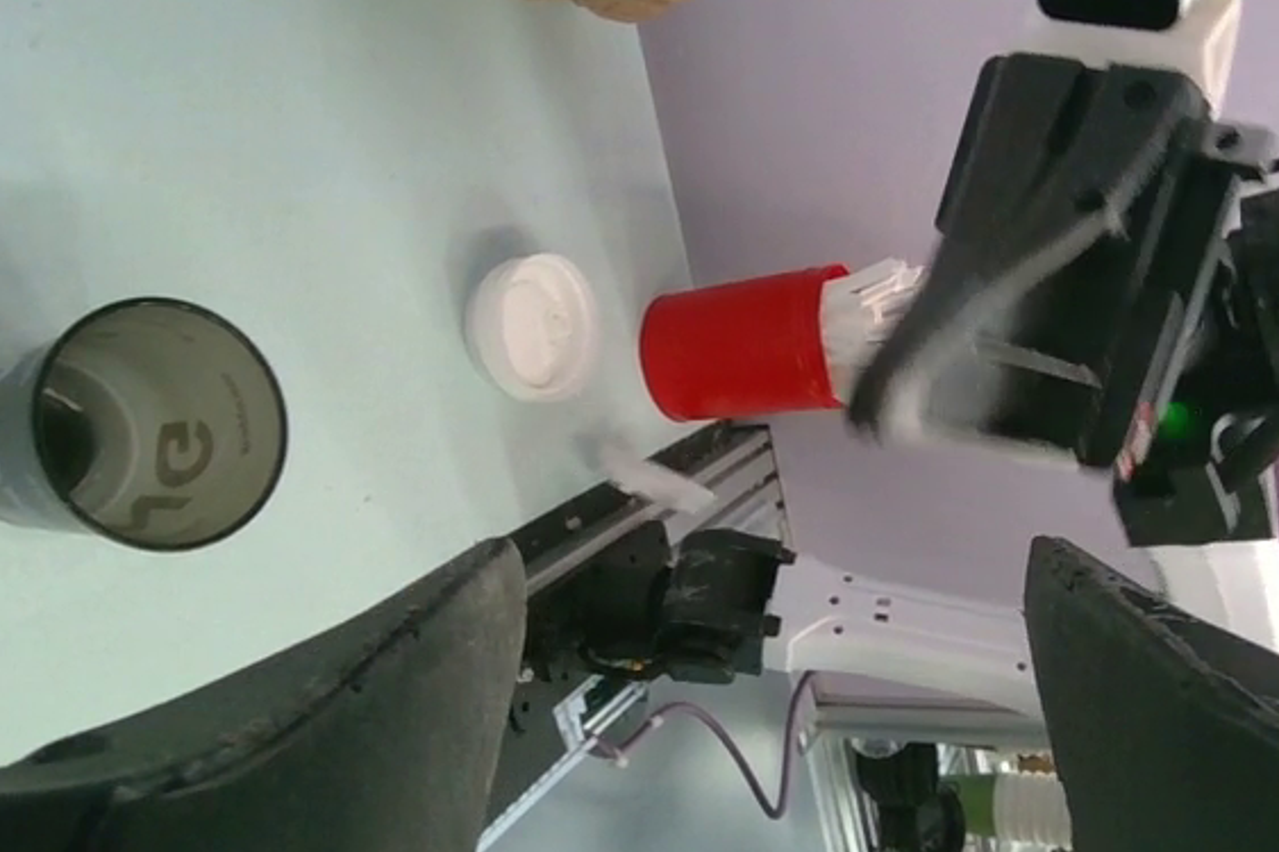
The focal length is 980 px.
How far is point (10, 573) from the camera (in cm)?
37.0
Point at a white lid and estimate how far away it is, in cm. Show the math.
Pixel: (532, 307)
Edge pixels: (531, 255), (531, 401)
Apparent span = 401 − 255 = 146 px
Real span ≈ 9.1 cm
Depth = focal length × real span / apparent span = 980 × 9.1 / 146 = 61.1 cm
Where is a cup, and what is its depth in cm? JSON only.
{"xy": [116, 439], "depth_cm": 39.7}
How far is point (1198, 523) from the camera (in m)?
0.370
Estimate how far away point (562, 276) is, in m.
0.630
